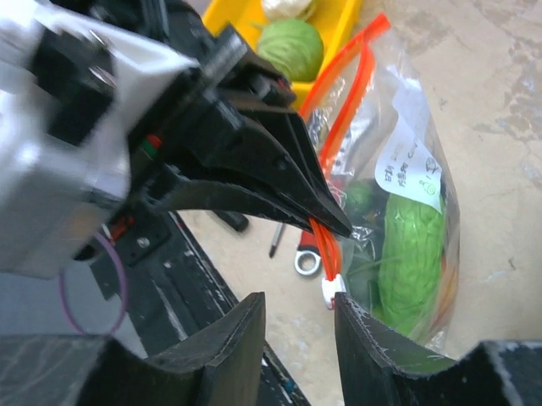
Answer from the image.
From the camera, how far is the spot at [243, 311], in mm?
Roughly 116 mm.
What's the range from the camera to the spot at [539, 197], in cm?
Roughly 38.4 cm.
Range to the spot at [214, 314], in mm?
Roughly 442 mm.
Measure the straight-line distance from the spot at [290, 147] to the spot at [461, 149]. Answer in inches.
Roughly 13.1 in.
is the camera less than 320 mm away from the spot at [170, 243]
No.
